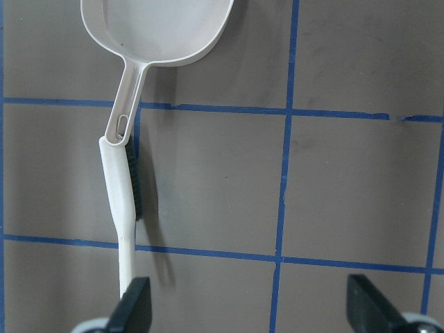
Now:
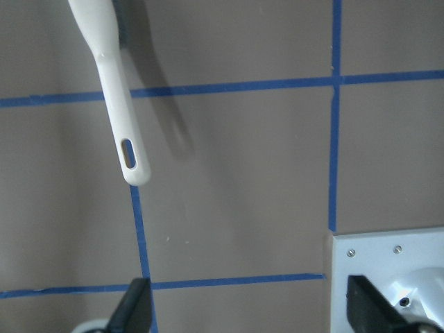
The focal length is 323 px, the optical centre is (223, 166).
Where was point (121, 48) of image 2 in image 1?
[138, 219]
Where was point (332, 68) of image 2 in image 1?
[275, 250]
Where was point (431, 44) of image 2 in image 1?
[346, 244]
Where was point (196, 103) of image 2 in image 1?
[181, 259]
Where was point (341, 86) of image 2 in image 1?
[281, 263]
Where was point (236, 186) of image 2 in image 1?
[202, 320]
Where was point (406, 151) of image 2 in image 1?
[328, 315]
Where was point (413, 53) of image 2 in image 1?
[333, 249]
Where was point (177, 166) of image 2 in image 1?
[163, 299]
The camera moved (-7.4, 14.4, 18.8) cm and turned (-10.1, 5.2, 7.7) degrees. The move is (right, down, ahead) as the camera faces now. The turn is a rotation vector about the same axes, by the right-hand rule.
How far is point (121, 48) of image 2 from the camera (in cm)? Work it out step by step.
In image 1: (138, 219)
Lens distortion: small
Corrected for the turn = (138, 219) rotated by (10.1, -5.2, -7.7) degrees = (112, 175)
Parallax in y = 175 - 48 = 127 px
Pixels from centre = 175 - 166 = 9 px
Depth = (focal length * move down - pixels from centre * move ahead) / parallax = (323 * 14.4 - 9 * 18.8) / 127 = (4651.2 - 169.2) / 127 = 4482 / 127 = 35.3 cm
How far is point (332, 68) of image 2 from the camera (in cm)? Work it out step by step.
In image 1: (275, 250)
Lens distortion: small
Corrected for the turn = (275, 250) rotated by (10.1, -5.2, -7.7) degrees = (251, 185)
Parallax in y = 185 - 68 = 117 px
Pixels from centre = 185 - 166 = 19 px
Depth = (focal length * move down - pixels from centre * move ahead) / parallax = (323 * 14.4 - 19 * 18.8) / 117 = (4651.2 - 357.2) / 117 = 4294 / 117 = 36.7 cm
